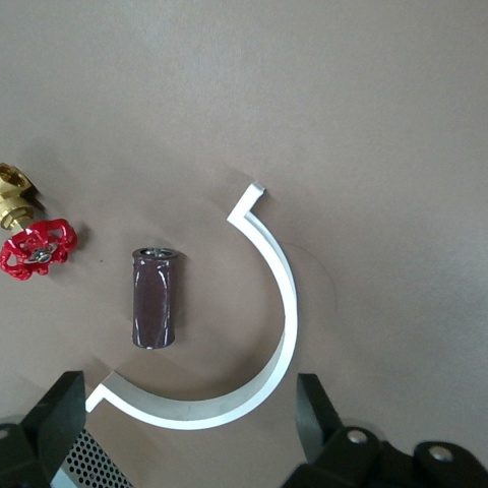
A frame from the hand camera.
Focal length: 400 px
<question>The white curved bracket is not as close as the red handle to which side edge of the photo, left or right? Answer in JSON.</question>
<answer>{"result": "left"}</answer>
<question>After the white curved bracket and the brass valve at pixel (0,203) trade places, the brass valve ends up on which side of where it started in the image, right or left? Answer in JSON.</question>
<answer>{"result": "right"}</answer>
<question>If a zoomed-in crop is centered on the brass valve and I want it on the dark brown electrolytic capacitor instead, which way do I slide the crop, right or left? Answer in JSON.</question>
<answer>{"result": "right"}</answer>
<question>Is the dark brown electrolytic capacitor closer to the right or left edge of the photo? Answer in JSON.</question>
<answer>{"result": "left"}</answer>
